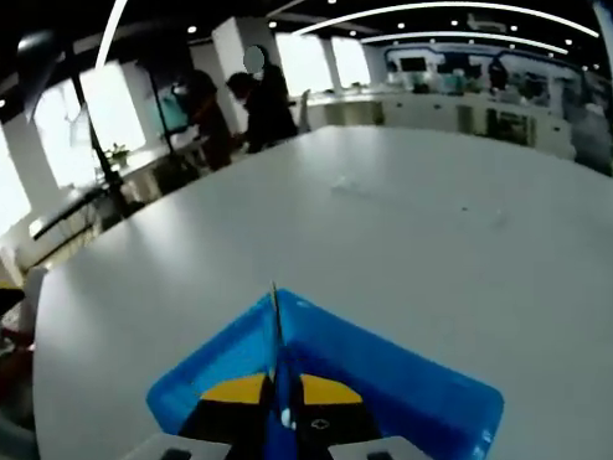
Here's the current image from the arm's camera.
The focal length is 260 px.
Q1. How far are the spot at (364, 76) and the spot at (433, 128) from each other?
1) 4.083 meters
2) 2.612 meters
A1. 1

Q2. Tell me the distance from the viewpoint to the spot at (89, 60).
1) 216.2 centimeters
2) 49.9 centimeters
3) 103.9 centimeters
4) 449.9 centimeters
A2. 1

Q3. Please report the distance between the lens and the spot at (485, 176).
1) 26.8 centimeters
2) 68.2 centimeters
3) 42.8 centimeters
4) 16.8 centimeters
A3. 3

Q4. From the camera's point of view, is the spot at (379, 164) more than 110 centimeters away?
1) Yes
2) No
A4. 2

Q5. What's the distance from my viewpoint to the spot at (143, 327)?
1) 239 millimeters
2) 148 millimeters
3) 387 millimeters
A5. 1

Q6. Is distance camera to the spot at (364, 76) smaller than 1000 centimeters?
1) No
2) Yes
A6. 2

